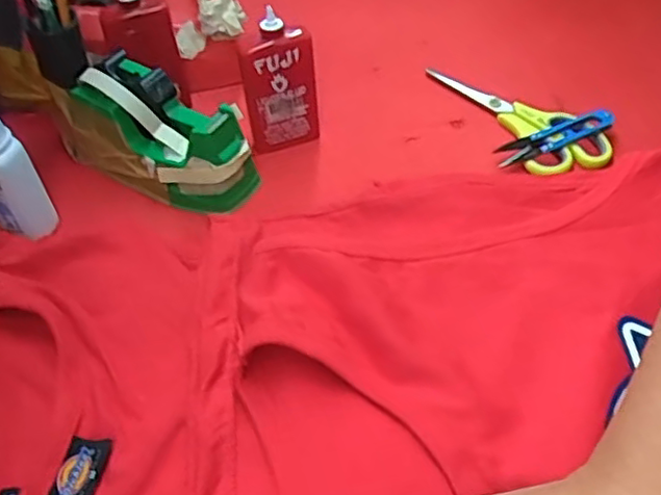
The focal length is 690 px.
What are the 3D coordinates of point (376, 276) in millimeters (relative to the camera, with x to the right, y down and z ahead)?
(29, 18, 438)

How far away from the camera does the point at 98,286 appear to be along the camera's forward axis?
1.451 feet

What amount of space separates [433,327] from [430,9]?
43.7 cm

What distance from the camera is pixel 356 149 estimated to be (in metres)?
0.576

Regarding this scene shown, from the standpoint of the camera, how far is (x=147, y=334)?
43.2 cm

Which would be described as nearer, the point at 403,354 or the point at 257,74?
the point at 403,354

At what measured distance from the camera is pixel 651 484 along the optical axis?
0.874 ft

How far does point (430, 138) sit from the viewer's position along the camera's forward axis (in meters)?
0.583

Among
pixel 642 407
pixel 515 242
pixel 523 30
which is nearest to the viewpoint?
pixel 642 407

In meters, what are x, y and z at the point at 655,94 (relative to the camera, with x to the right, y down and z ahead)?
(0.295, -0.139, 0.628)

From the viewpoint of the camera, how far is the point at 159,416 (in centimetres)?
39.8

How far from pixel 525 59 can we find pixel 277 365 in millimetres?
424

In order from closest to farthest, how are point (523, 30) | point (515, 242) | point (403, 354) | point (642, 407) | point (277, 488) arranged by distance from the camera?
point (642, 407)
point (277, 488)
point (403, 354)
point (515, 242)
point (523, 30)

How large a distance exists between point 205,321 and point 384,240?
12.8 cm

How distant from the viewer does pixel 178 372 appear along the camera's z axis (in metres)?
0.421

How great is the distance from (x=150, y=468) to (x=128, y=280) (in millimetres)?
130

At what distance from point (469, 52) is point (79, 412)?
489 mm

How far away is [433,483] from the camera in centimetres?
35.8

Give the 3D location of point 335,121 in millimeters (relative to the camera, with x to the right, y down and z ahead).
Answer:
(5, -111, 608)

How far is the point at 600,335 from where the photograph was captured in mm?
412

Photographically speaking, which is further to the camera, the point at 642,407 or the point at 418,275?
the point at 418,275

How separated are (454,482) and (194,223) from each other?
278 millimetres

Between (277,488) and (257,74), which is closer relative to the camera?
(277,488)
